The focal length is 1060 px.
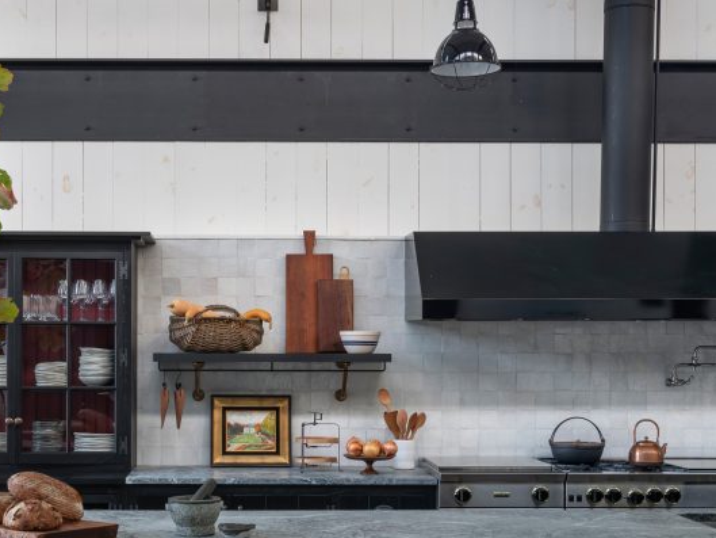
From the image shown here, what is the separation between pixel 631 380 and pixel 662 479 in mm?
950

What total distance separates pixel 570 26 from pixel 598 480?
2.68 metres

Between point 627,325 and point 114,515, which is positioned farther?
point 627,325

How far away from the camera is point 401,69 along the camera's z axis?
20.2 ft

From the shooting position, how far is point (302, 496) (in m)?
5.05

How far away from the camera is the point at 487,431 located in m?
5.80

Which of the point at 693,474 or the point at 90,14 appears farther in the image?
the point at 90,14

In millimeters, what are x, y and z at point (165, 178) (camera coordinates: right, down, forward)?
(-1086, -509, 6090)

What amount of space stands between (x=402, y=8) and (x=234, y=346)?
2210 mm

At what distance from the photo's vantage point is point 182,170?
6.10 metres

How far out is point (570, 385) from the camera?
5823 millimetres

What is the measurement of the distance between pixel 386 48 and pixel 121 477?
281 centimetres

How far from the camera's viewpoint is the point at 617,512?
3610mm

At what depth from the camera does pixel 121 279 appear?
17.7 feet

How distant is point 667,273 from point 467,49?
5.49ft

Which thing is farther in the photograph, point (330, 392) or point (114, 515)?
point (330, 392)

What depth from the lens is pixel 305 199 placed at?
6.07 meters

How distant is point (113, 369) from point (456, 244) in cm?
186

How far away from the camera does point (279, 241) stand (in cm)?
592

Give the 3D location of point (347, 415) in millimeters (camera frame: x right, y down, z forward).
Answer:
(-59, 809, 5816)

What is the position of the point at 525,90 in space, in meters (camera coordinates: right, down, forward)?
(0.97, -1.02, 6.14)

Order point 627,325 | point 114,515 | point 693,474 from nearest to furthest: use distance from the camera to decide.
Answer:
point 114,515
point 693,474
point 627,325

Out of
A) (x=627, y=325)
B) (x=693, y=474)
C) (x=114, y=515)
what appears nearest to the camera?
(x=114, y=515)
